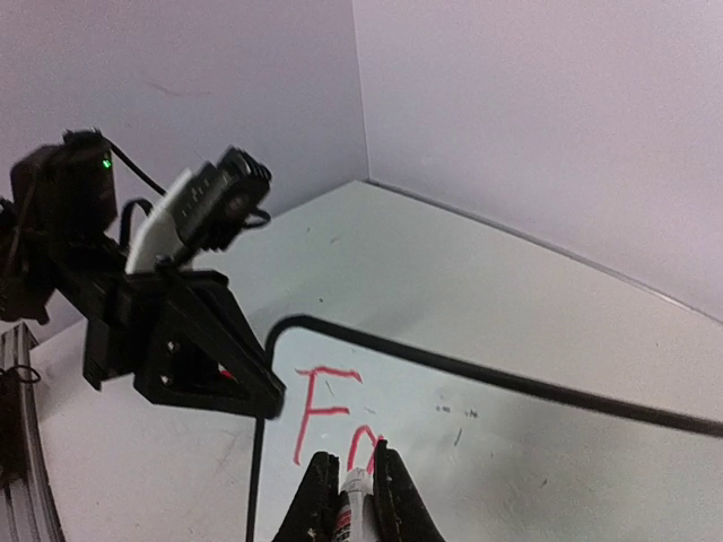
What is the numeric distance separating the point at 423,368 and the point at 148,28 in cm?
59.1

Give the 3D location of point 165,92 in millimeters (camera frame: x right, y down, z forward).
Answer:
(-288, -275, 504)

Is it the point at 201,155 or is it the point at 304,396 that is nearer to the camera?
the point at 304,396

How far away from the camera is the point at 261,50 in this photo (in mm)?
580

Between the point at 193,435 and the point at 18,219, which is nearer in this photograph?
the point at 18,219

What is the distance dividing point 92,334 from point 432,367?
166 millimetres

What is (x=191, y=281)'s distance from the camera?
0.207 metres

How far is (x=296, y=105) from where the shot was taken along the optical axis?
67.4 cm

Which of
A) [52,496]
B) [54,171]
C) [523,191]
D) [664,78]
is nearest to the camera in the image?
[54,171]

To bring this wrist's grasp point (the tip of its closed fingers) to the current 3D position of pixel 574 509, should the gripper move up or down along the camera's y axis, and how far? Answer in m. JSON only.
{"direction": "down", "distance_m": 0.043}

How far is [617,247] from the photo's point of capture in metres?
0.493

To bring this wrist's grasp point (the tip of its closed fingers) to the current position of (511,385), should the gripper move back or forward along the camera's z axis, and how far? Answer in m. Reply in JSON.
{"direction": "forward", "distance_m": 0.039}

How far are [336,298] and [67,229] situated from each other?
0.352 metres

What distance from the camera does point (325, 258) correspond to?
58.4cm

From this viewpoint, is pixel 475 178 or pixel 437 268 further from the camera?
pixel 475 178

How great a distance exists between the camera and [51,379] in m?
0.409

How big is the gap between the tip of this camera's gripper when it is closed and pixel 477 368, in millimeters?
66

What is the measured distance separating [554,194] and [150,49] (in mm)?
653

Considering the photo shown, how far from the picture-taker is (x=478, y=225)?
0.623m

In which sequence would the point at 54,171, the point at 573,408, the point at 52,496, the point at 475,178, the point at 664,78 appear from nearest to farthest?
1. the point at 573,408
2. the point at 54,171
3. the point at 52,496
4. the point at 664,78
5. the point at 475,178

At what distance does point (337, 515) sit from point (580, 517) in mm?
114

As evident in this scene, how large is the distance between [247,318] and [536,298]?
370 mm

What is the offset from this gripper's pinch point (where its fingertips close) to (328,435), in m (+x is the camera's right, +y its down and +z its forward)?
(-0.014, 0.025, 0.077)

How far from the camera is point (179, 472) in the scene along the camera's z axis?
12.15 inches

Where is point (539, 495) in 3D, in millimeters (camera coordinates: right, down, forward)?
(73, 88, 125)

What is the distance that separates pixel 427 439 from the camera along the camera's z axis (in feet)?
0.486

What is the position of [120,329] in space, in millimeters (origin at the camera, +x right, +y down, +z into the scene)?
(-116, 28, 169)
